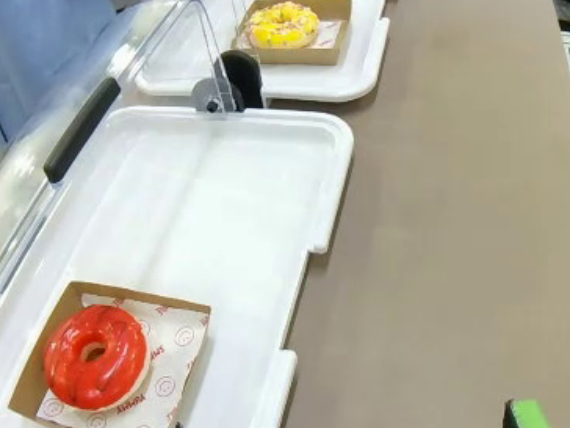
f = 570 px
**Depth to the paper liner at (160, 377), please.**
441 millimeters.

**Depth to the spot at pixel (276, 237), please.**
523 millimeters.

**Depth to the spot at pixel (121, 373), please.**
416 millimeters.

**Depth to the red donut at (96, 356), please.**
438 millimeters.

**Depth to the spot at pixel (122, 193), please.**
589 millimeters.

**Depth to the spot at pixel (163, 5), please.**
476 millimeters.

